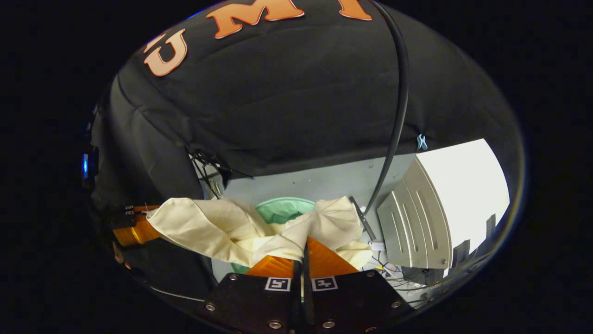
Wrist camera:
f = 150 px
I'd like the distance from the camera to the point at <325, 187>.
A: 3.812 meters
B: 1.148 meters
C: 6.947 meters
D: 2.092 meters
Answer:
B: 1.148 meters
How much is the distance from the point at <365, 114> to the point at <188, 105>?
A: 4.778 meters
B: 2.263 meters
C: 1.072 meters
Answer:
C: 1.072 meters
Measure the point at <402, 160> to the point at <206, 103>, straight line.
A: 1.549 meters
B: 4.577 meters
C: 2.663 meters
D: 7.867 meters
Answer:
A: 1.549 meters
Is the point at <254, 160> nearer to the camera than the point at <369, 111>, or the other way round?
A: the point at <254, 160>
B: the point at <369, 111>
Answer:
B: the point at <369, 111>
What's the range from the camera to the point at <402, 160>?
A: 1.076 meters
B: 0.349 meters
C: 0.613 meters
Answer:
A: 1.076 meters
